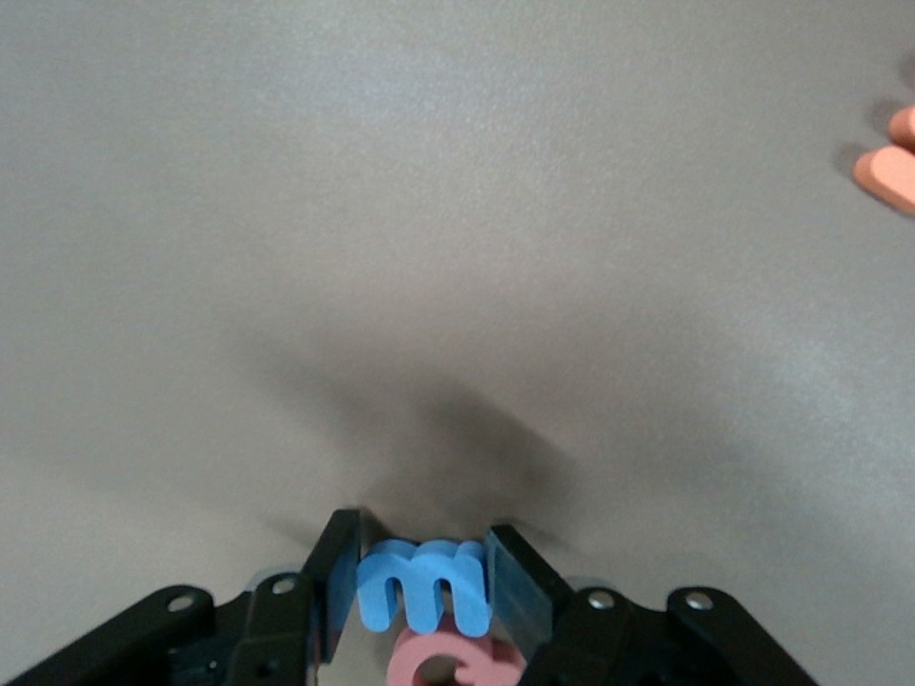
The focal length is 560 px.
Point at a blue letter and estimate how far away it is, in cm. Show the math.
Position in the image: (423, 586)
Edge pixels: (422, 634), (426, 541)
Apparent span = √((426 − 422)² + (634 − 541)²) = 93 px
True span ≈ 2.6 cm
Distance = focal length × true span / apparent span = 560 × 2.6 / 93 = 15.7 cm
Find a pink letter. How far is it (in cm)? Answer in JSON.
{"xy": [443, 663], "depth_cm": 16.4}
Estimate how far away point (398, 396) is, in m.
0.151
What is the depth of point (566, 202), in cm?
13.9
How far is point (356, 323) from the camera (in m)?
0.149
